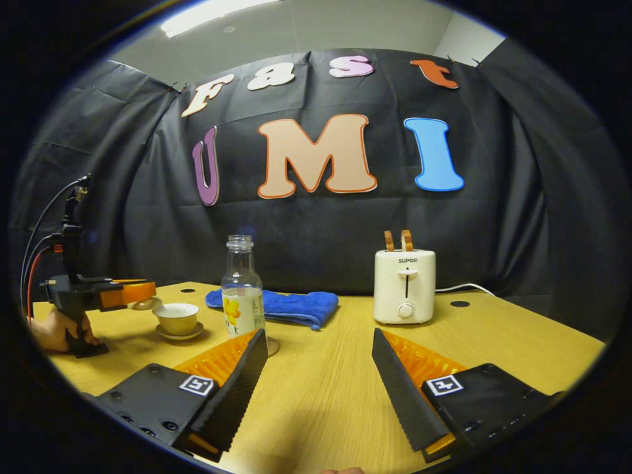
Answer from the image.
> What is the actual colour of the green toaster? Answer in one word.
White
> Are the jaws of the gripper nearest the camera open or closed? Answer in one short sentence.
The gripper's jaws are open.
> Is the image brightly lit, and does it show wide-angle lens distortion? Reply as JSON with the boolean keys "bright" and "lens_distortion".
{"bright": true, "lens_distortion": true}
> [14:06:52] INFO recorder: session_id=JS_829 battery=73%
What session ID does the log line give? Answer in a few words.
Session ID JS_829
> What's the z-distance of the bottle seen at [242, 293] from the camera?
approximately 27.5 centimetres
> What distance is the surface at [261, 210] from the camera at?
approximately 67.6 centimetres
